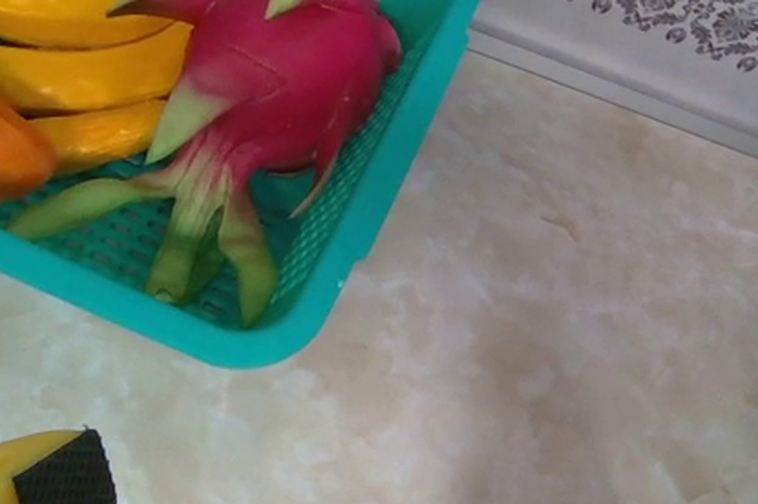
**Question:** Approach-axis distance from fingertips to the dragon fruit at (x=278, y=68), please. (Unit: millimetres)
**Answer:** Approximately 254 mm.

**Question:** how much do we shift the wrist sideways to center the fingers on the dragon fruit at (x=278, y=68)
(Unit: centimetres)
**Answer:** Left 8.4 cm.

